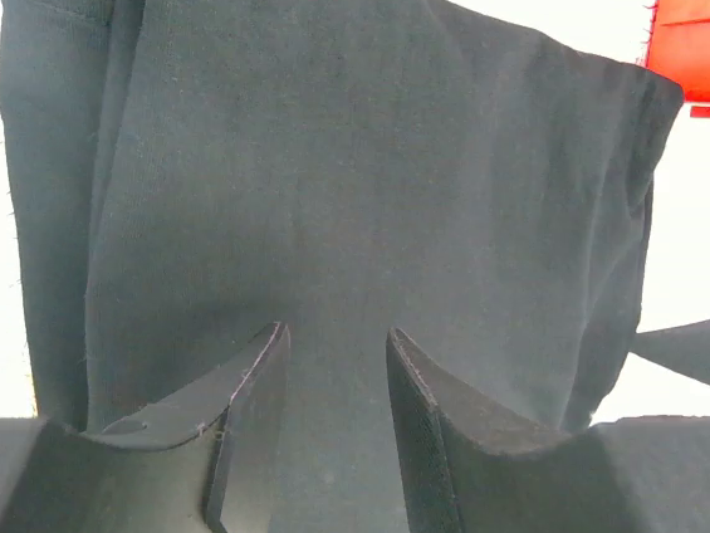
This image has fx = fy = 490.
* **the surface at (410,221) behind the surface at (260,86) (depth) (mm):** 48
* **farther item, the surface at (380,318) vs the surface at (123,113):** surface at (380,318)
* **the surface at (307,445) distance from viewpoint (mm):** 197
* **the surface at (694,86) → the surface at (260,86) length (mm):** 278
* **camera range to the surface at (229,376) (mm):** 101
* **camera-to-surface at (694,86) distance (mm):** 300
* **the surface at (410,221) distance from the surface at (229,376) (mm):** 122
